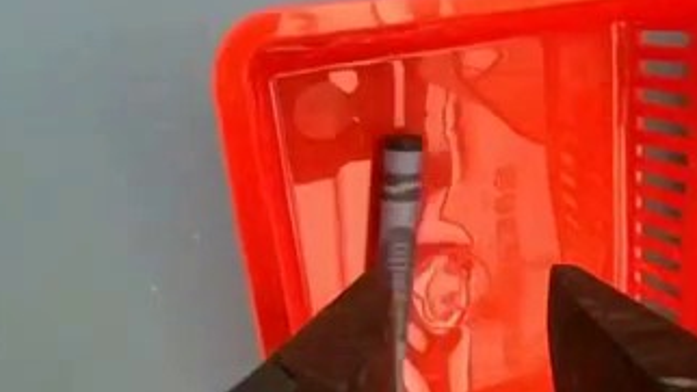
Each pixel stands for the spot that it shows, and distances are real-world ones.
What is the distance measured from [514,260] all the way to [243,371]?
0.071 metres

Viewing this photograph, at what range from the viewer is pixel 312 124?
0.154 m

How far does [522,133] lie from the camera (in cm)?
16.7

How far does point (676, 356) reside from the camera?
7.2 centimetres

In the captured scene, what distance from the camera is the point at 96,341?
157 mm

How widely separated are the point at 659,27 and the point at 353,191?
79 mm

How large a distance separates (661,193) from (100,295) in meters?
0.132

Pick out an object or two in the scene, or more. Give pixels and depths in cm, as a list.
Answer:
- grey-wrapped crayon [403,228]: 16.0 cm
- red tray [555,131]: 16.9 cm

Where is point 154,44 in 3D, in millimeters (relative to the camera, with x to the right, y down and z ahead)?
(-38, -30, 144)

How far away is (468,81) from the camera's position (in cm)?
16.0

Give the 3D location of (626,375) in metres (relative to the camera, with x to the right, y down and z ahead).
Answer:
(0.030, 0.019, 0.073)

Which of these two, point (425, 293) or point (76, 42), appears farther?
point (425, 293)

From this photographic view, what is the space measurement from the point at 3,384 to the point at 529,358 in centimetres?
12.6

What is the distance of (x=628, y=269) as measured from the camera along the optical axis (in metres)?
0.182

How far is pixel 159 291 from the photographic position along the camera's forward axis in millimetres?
157

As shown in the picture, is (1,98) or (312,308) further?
(312,308)

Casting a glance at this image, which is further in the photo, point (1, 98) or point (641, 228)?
point (641, 228)

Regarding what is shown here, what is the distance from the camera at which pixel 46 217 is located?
0.483ft
